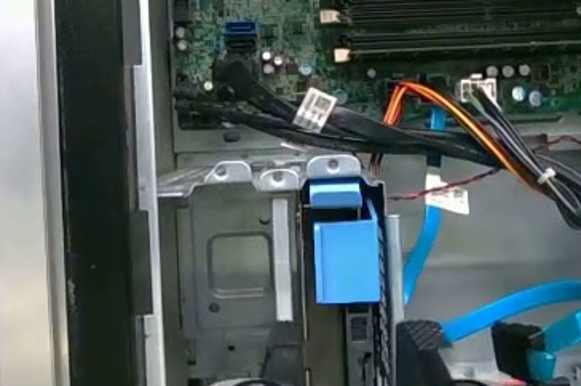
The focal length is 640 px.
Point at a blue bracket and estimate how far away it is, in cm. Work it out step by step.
Location: (348, 246)
Edge pixels: (341, 179), (350, 301)
Size in pixels = √((350 − 341)² + (301 − 179)²) = 122 px
Actual size ≈ 4.0 cm
Distance from the camera = focal length × actual size / size in pixels = 640 × 4.0 / 122 = 21.0 cm
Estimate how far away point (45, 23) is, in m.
0.364
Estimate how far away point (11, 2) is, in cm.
36.4
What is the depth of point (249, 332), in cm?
35.5
